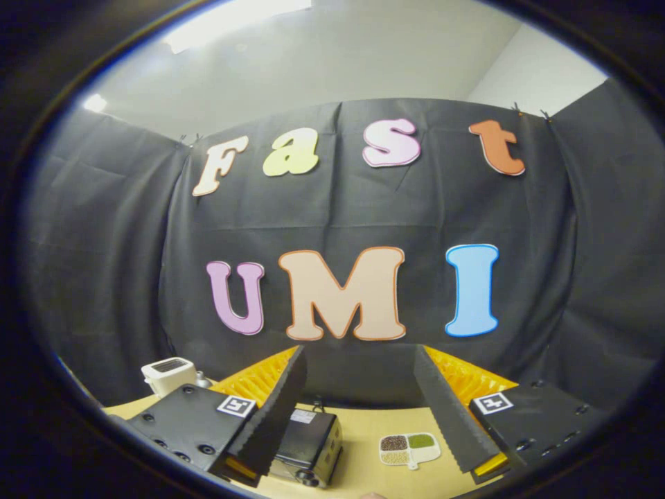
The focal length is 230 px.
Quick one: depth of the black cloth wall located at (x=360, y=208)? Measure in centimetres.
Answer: 67.7 centimetres.
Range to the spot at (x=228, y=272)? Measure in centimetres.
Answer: 77.3 centimetres.
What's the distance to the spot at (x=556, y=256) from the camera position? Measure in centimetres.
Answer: 46.7 centimetres.
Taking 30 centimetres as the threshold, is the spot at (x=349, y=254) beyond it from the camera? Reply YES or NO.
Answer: YES.
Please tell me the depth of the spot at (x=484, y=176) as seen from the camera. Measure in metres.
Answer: 0.578 metres.
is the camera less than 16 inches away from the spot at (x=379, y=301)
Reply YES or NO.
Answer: NO.
